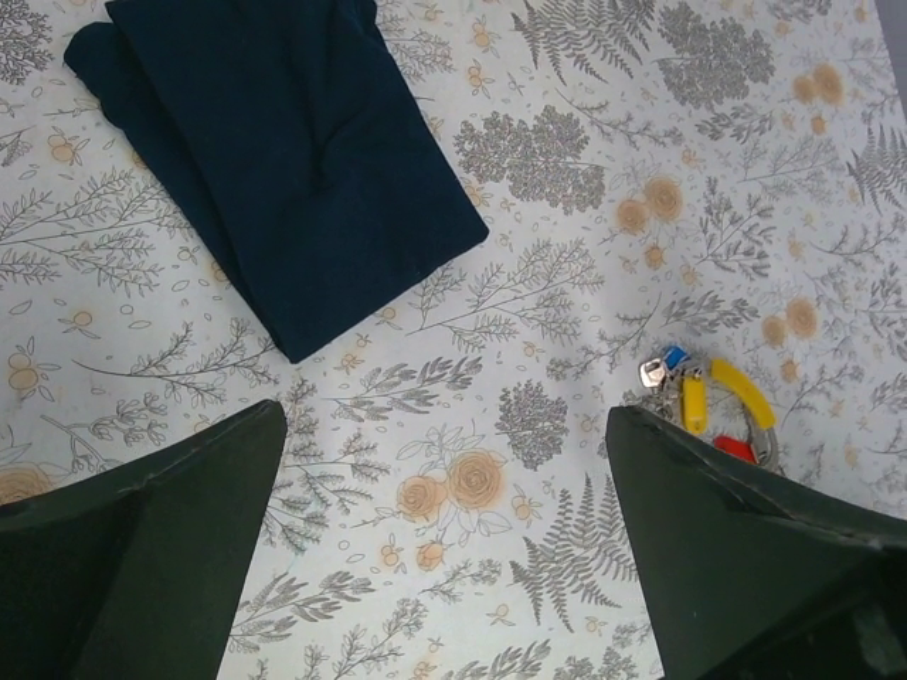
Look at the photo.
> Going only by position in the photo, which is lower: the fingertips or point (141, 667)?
point (141, 667)
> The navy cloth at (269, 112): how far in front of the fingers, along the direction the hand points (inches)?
9.3 inches
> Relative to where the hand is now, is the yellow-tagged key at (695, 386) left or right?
right
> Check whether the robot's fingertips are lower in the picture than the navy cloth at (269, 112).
yes
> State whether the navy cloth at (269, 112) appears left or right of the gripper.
left
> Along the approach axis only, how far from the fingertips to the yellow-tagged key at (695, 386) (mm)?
176 millimeters
